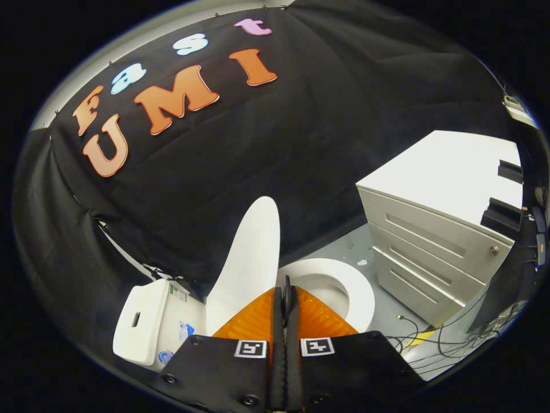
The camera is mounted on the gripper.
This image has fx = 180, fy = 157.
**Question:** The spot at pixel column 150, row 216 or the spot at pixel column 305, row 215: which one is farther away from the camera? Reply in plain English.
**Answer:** Out of the spot at pixel column 150, row 216 and the spot at pixel column 305, row 215, the one further from the camera is the spot at pixel column 305, row 215.

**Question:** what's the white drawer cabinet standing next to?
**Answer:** the toilet

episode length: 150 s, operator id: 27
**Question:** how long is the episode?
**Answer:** 150 s

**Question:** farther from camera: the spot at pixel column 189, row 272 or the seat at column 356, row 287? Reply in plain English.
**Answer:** Comparing how far the spot at pixel column 189, row 272 and the seat at column 356, row 287 are from the camera, the farther is the spot at pixel column 189, row 272.

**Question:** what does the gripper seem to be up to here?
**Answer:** working with a toilet, maybe its lid

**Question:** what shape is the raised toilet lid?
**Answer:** oval

